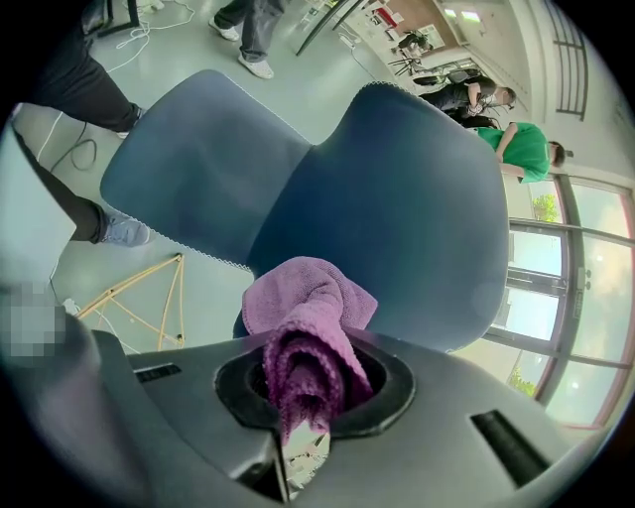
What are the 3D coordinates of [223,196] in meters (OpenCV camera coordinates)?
(-0.202, -0.113, 0.274)

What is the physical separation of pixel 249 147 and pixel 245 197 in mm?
122

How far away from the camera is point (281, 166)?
13.02 inches

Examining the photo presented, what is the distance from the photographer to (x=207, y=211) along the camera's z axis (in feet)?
0.852

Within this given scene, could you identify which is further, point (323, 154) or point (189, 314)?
point (189, 314)

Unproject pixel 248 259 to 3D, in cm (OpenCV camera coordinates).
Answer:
(-15.6, 2.0, 31.1)

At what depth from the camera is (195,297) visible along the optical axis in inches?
23.20

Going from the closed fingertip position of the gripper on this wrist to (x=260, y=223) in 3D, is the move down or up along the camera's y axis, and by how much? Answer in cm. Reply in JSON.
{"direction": "up", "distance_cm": 11.4}

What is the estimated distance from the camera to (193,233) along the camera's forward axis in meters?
0.249

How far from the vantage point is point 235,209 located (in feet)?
0.954

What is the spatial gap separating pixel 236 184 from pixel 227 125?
0.147 metres

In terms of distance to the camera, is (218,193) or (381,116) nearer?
(381,116)

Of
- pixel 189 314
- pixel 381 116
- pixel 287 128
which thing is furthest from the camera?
pixel 189 314

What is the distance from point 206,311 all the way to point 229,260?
57.5cm

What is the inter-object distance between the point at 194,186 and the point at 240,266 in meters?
0.197

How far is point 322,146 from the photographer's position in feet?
1.046

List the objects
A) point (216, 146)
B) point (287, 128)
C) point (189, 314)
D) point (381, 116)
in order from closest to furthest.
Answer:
1. point (381, 116)
2. point (216, 146)
3. point (287, 128)
4. point (189, 314)

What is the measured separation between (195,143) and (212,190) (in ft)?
0.388

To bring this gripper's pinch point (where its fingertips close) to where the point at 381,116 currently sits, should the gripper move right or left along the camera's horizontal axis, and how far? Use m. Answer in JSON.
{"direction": "right", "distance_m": 0.117}

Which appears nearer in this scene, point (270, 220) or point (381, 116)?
point (381, 116)

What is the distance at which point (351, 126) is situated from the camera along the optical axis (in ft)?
0.810

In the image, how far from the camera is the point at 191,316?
0.578 m

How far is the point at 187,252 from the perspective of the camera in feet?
1.813

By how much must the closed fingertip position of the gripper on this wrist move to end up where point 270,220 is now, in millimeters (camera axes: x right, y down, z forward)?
(-101, -119, 210)

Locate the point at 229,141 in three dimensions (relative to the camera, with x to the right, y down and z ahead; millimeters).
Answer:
(-200, -243, 258)

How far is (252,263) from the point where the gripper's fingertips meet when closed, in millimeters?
239

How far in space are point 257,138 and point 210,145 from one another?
108mm
